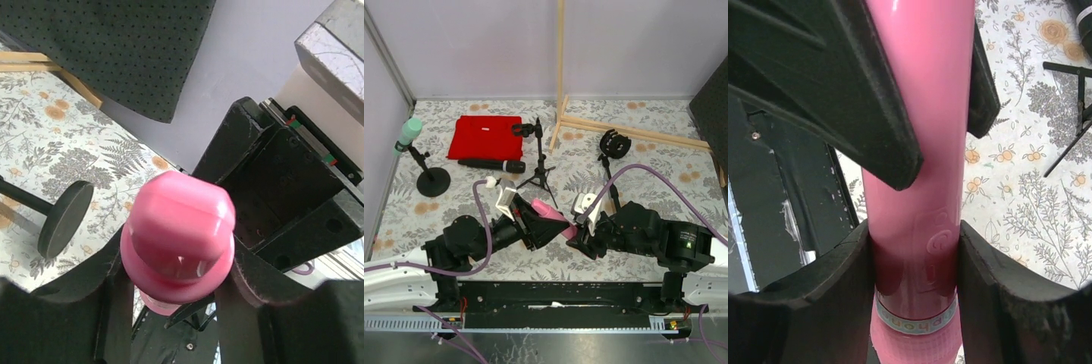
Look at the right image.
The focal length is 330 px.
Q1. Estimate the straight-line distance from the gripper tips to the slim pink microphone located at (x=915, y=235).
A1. 0.045m

